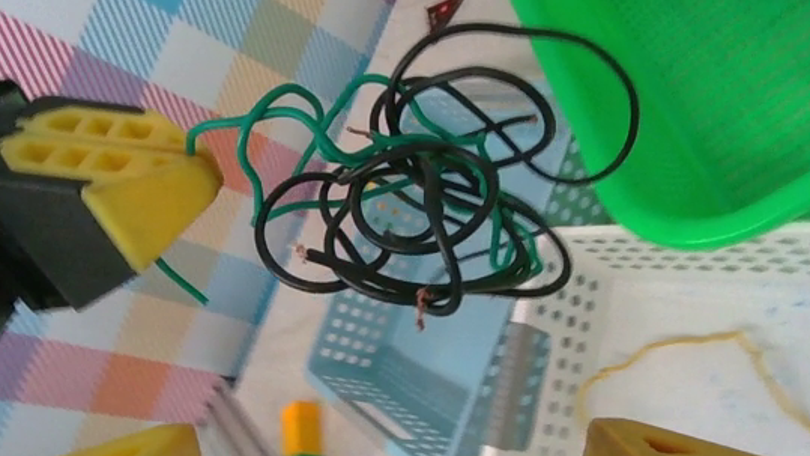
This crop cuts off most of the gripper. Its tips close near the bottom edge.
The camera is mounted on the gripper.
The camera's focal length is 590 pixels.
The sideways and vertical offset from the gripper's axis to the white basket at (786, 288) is 23.3 centimeters right and 10.7 centimeters down.
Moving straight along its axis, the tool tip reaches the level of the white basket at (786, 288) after 22.3 centimeters.
